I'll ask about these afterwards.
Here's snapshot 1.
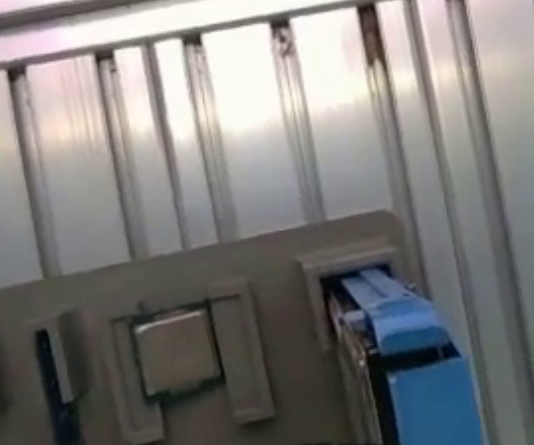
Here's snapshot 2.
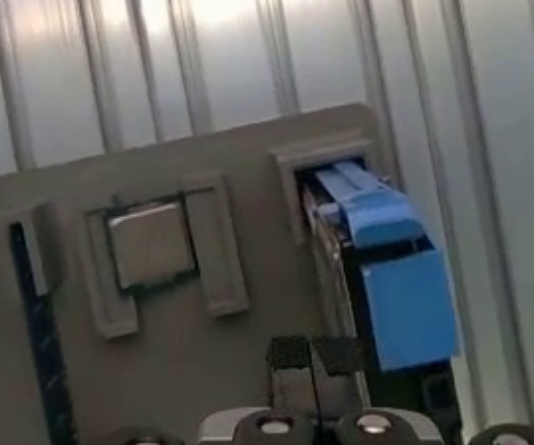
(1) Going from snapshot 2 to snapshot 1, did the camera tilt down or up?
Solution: up
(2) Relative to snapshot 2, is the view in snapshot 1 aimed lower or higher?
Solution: higher
